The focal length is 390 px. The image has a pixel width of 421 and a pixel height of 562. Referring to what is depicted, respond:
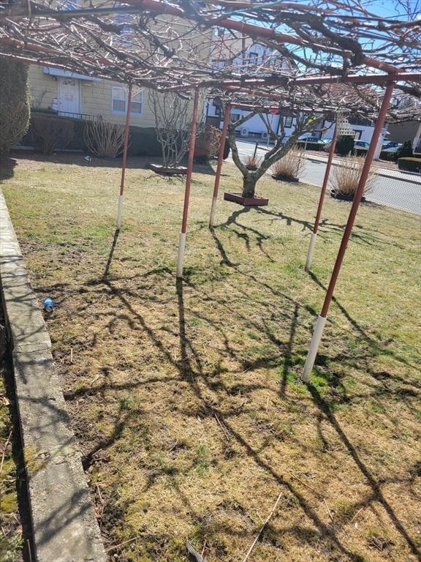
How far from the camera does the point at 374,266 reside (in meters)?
6.43

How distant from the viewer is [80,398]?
263 cm

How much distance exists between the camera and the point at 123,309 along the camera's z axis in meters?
3.88

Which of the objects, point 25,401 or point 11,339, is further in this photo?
point 11,339

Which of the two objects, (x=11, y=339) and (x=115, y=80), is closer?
(x=11, y=339)

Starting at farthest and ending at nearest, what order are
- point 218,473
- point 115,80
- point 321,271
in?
point 321,271
point 115,80
point 218,473

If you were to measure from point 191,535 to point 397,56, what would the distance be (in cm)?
275

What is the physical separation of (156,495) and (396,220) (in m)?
10.6

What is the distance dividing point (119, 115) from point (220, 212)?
41.2 feet

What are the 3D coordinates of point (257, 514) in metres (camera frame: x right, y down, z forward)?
(0.24, 1.21, 2.00)

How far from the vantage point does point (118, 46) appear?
393 centimetres

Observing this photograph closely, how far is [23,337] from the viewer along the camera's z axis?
9.98 feet

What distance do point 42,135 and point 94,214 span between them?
24.3 ft

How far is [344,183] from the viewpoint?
1305 cm

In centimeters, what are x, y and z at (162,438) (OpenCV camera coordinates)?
(-30, 98, 239)

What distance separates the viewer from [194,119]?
4.00 m

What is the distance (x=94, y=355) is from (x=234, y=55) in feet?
9.69

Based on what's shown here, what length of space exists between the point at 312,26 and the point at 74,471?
243cm

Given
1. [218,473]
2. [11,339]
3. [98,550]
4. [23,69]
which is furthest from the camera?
[23,69]

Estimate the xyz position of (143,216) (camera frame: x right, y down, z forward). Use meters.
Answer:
(-1.28, -1.22, 7.37)

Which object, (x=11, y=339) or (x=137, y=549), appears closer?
(x=137, y=549)

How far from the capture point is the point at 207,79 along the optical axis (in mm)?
3777

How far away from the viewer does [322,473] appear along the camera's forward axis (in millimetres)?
2324
